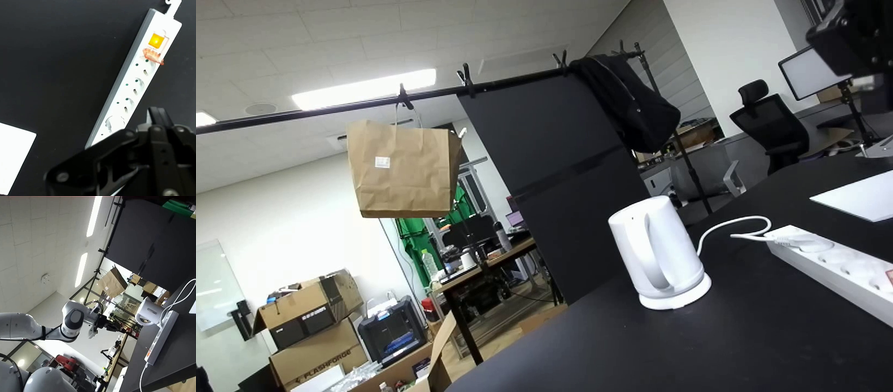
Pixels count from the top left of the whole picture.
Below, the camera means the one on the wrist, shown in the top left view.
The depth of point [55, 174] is 0.089 m.
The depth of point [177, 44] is 0.355 m.
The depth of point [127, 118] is 0.390 m.
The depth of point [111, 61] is 0.366 m.
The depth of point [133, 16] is 0.327 m.
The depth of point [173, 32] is 0.309 m.
